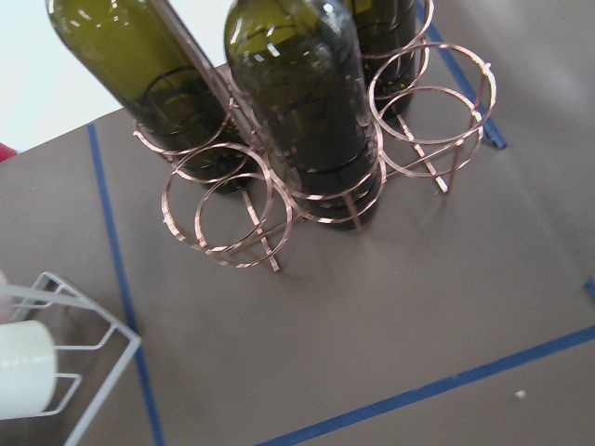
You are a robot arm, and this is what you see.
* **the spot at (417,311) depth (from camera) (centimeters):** 37.5
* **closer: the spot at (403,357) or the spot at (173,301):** spot at (403,357)
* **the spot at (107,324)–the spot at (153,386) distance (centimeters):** 8.1
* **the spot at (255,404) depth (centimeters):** 38.1
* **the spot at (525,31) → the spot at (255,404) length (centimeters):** 44.5
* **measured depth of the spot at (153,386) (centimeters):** 40.5
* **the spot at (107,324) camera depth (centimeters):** 43.2
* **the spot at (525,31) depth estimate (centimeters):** 43.1
